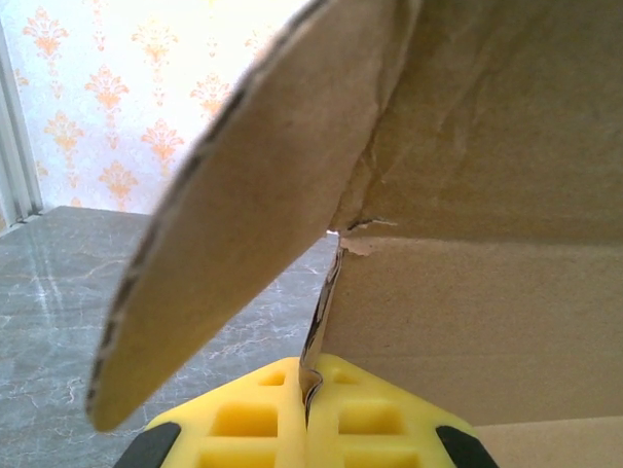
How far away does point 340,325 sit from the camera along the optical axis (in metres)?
0.089

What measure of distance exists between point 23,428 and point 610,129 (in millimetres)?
322

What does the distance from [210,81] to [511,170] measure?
49.0cm

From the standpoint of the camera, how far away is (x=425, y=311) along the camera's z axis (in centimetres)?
9.1

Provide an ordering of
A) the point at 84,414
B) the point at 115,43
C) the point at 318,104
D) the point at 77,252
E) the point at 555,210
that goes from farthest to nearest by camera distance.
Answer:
the point at 115,43 > the point at 77,252 > the point at 84,414 > the point at 555,210 > the point at 318,104

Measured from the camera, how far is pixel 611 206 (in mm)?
82

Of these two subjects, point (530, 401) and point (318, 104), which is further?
point (530, 401)

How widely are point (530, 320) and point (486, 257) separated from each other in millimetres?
27

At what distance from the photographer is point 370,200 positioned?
0.070 meters

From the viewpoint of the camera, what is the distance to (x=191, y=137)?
1.738ft

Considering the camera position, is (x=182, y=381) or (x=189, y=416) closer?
(x=189, y=416)

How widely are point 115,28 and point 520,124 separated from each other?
55.2cm

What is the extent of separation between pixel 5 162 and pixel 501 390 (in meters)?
0.647

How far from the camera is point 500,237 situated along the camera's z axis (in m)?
0.082

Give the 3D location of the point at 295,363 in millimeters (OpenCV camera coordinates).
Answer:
(-3, 28, 87)

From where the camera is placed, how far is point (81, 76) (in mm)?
513

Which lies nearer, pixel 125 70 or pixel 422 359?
pixel 422 359

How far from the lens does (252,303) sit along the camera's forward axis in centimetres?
38.0

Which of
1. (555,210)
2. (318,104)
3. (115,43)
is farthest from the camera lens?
(115,43)

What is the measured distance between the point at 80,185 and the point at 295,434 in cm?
62.0

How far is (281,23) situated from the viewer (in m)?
0.461

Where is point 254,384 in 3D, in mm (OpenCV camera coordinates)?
(-11, 29, 78)

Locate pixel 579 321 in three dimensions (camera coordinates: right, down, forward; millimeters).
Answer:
(67, 22, 102)
